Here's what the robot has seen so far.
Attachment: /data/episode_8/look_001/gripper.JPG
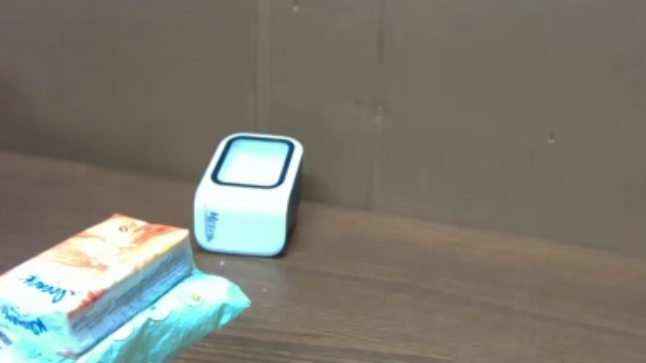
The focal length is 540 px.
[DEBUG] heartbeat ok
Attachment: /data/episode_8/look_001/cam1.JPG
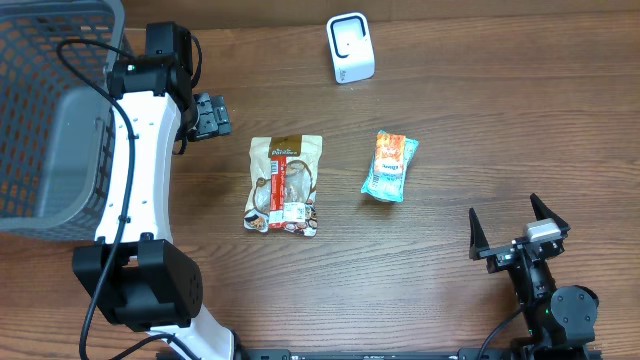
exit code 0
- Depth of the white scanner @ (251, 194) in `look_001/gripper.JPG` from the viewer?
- ~0.508 m
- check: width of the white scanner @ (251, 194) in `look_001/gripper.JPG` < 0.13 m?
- Yep
